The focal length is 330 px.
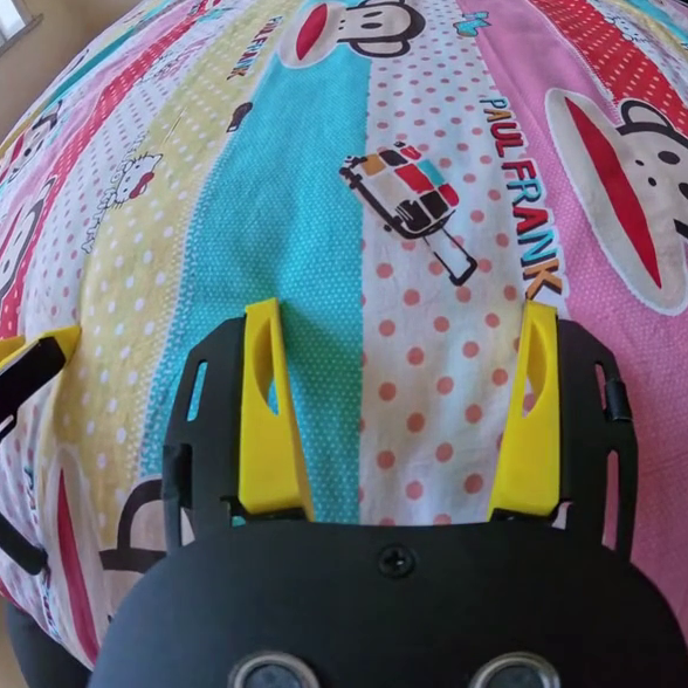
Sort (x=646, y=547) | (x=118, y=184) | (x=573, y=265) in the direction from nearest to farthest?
(x=646, y=547) < (x=573, y=265) < (x=118, y=184)

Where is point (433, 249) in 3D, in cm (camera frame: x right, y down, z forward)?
(4.6, -4.8, 15.9)

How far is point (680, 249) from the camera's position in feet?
0.394

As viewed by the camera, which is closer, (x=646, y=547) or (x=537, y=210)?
(x=646, y=547)

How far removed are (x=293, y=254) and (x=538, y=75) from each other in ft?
0.869

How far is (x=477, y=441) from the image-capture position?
0.124m

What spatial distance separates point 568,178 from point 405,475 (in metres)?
0.191

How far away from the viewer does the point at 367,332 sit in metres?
0.148

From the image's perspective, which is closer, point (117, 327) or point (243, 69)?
point (117, 327)

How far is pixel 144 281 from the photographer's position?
177 millimetres

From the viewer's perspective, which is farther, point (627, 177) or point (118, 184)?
point (118, 184)

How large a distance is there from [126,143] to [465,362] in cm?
35.3

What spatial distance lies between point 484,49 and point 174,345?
358mm

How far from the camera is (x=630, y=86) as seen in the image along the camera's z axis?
164 millimetres

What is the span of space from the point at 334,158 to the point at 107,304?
171 millimetres

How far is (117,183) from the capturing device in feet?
0.731

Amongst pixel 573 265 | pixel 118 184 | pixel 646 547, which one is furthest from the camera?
pixel 118 184

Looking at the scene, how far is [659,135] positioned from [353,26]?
33.7 centimetres

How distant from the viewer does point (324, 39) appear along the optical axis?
0.257 metres

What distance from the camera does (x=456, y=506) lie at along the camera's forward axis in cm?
11.7

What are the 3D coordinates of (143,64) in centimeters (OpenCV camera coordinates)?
(-34.1, -41.6, 34.6)

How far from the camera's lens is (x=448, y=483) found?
121 mm

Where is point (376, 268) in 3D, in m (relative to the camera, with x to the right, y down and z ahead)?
(0.016, -0.037, 0.159)
